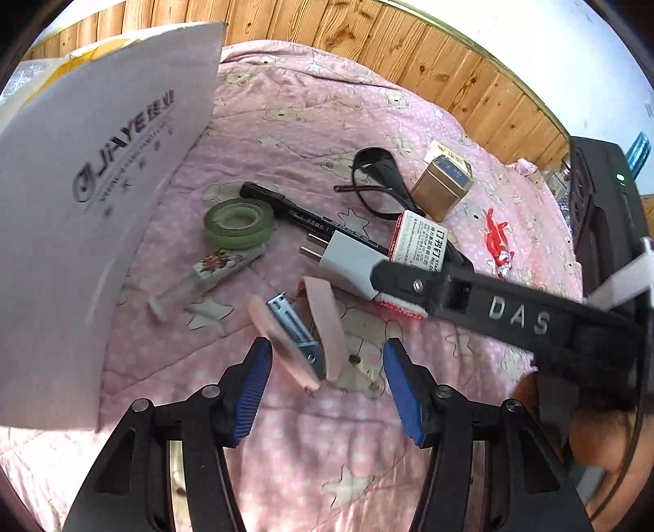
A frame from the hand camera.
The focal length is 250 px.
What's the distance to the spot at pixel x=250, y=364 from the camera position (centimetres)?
~9.1 cm
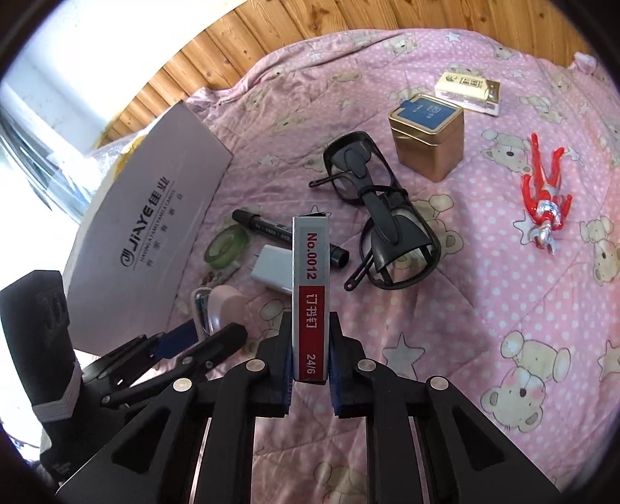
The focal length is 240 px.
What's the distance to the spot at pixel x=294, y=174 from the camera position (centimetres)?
~23.9 cm
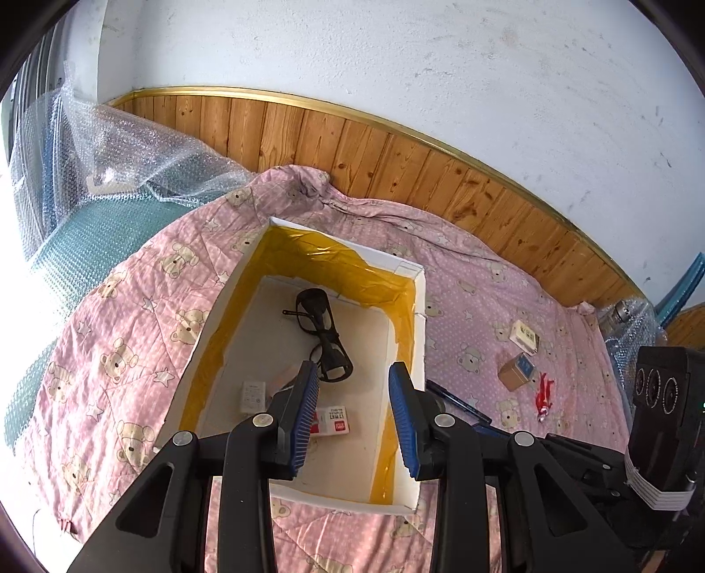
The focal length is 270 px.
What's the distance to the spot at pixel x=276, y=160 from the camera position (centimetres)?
~55.6 cm
